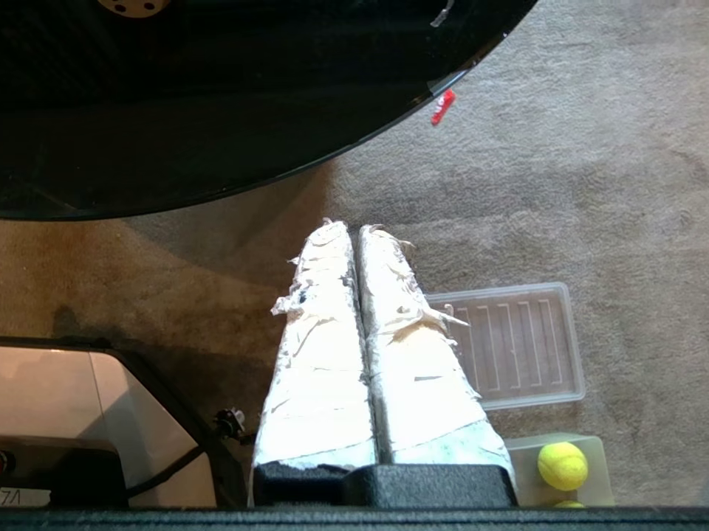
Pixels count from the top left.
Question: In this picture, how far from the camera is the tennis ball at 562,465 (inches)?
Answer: 26.8 inches

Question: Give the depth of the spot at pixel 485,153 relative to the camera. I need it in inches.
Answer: 31.6 inches

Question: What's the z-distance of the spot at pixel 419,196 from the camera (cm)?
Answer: 77.9 centimeters

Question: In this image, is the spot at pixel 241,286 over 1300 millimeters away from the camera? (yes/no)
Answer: no

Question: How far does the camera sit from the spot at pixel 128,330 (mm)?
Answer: 704 millimeters

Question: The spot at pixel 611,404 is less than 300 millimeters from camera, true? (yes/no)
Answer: no

